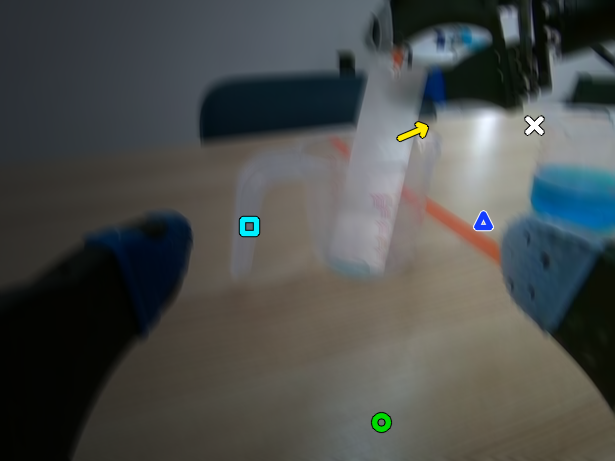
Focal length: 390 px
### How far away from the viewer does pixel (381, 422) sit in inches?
6.8 inches

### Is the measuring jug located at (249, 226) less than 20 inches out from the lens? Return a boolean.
True

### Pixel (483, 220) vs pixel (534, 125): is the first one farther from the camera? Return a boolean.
False

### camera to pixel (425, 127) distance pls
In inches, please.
26.0 inches

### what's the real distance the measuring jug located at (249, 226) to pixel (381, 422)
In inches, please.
5.5 inches

